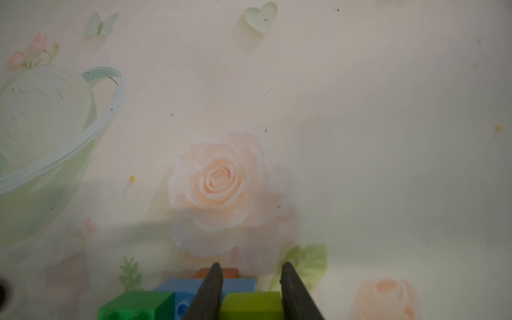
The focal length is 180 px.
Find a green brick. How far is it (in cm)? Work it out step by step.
Pixel: (244, 306)
Endpoints: (221, 305), (282, 305)
Size in pixels = 282 - 221 = 61 px
True size ≈ 2.6 cm
Depth = focal length * true size / size in pixels = 180 * 2.6 / 61 = 7.7 cm
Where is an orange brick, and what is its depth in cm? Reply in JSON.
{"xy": [230, 272], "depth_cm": 14.1}
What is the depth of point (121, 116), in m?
0.188
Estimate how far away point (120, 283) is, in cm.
15.7
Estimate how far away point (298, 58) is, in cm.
16.6
